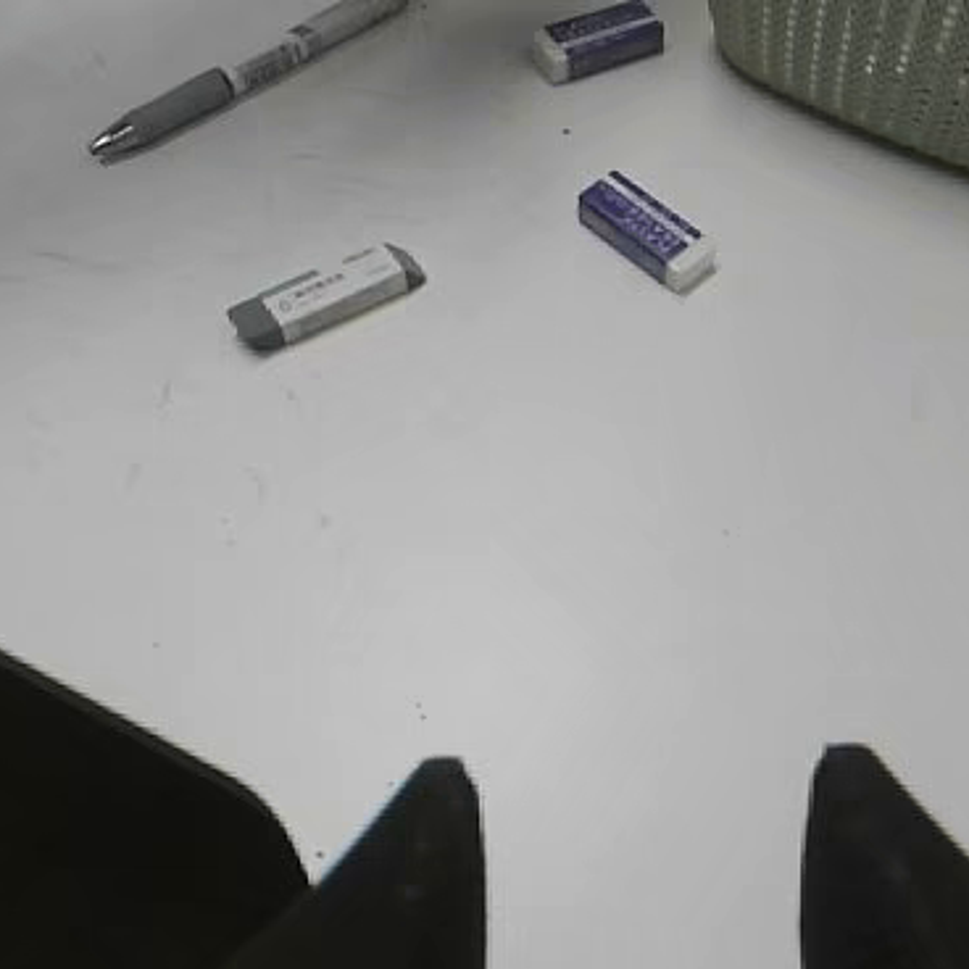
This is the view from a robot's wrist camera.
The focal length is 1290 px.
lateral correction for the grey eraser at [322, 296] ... left
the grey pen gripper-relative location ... left 0.14 meters / up 0.04 meters / forward 0.40 meters
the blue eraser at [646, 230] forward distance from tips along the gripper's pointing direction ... 0.35 meters
